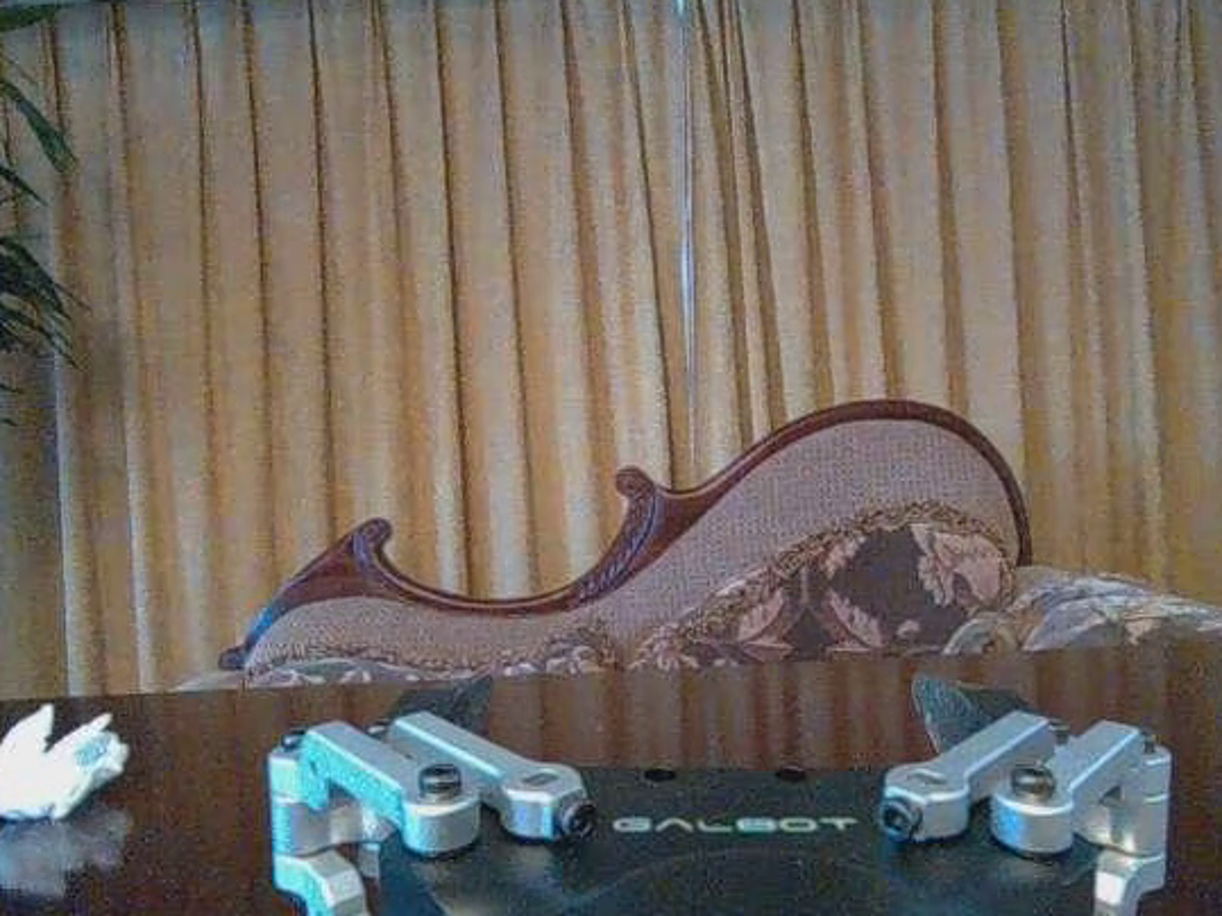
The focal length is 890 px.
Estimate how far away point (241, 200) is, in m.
2.40
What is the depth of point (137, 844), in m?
0.40
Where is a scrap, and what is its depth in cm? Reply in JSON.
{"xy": [48, 765], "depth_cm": 43.8}
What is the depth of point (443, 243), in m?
2.38
